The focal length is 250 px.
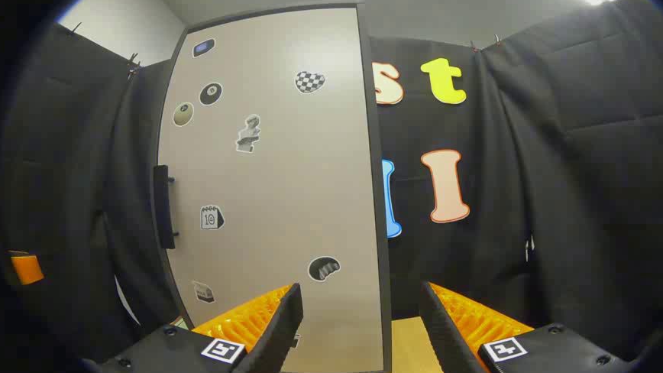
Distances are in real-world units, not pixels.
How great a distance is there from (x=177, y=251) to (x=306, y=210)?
0.245m

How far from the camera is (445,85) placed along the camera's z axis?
1004mm

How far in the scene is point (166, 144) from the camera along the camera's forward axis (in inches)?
13.78

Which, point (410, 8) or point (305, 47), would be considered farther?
point (410, 8)

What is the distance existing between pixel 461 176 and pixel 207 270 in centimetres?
94.9

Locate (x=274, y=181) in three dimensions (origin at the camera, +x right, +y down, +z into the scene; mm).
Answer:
(-81, -8, 343)

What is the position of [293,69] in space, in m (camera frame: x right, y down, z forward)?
(-0.065, -0.210, 0.346)

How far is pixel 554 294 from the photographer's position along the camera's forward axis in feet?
1.501

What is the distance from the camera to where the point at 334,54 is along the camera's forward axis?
13.51 inches

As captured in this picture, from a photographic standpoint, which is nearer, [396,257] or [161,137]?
[161,137]

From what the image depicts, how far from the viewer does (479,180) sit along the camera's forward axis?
813 millimetres

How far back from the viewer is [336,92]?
341 millimetres

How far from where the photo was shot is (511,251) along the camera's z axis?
64.9cm

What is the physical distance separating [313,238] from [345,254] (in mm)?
53

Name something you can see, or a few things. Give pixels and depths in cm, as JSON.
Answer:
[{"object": "door", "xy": [276, 189], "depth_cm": 34.3}, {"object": "handle", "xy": [162, 205], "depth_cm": 31.4}]

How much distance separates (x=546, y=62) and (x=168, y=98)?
1.112m

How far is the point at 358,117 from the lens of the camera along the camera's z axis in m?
0.339
